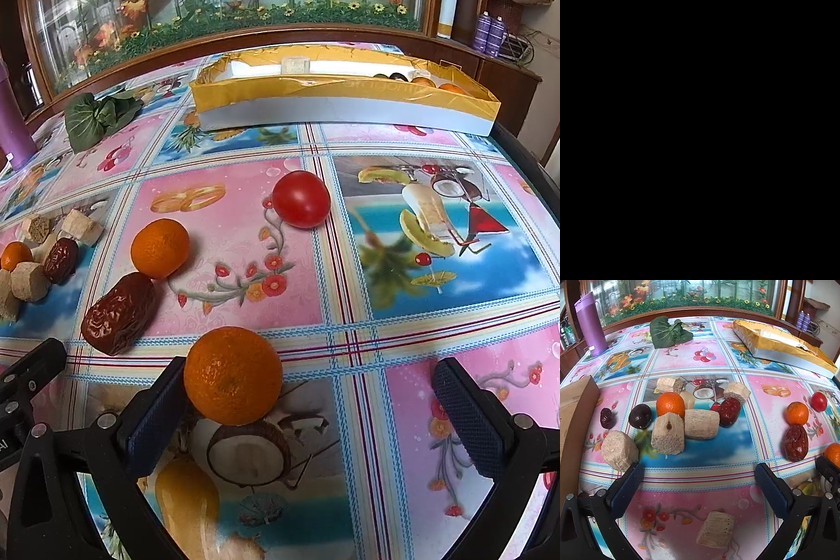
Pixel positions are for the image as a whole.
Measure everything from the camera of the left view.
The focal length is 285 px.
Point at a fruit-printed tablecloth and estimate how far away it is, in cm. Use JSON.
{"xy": [459, 281], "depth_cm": 13.8}
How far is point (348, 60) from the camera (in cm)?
30.8
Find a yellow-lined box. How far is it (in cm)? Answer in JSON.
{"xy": [348, 96], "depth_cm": 20.0}
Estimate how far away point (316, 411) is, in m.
0.104
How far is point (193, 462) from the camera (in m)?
0.090
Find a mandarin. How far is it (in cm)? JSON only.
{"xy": [232, 376], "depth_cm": 8.5}
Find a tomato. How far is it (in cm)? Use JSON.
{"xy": [302, 198], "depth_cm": 14.0}
